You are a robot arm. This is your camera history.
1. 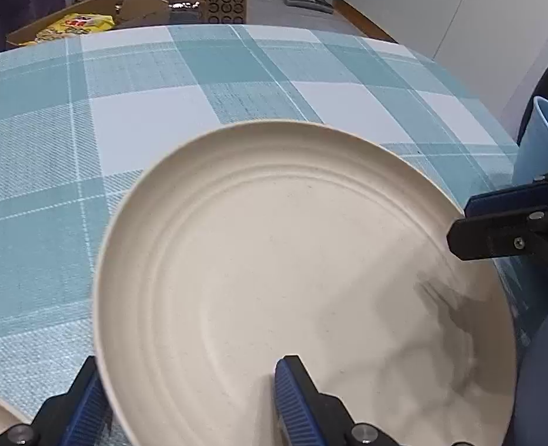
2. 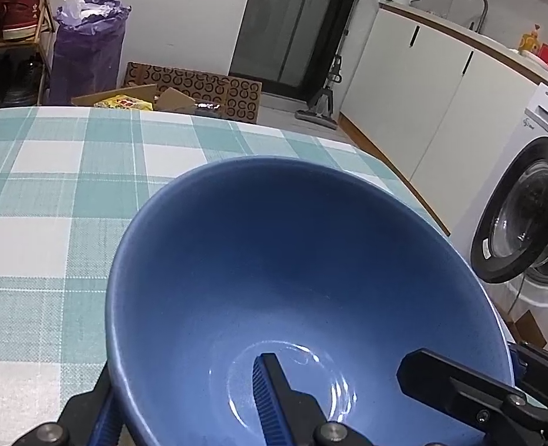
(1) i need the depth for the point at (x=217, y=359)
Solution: About 15.6 centimetres from the camera.
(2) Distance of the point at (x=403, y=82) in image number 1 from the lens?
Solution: Approximately 33.6 centimetres.
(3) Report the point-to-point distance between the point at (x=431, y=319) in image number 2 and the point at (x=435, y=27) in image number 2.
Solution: 180.3 centimetres
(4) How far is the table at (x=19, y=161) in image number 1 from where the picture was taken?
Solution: Roughly 16.3 centimetres from the viewpoint.
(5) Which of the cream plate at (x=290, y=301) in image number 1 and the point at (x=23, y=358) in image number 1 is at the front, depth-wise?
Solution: Looks like the point at (x=23, y=358) in image number 1.
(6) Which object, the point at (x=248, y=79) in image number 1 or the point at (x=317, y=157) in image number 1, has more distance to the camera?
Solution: Looks like the point at (x=248, y=79) in image number 1.
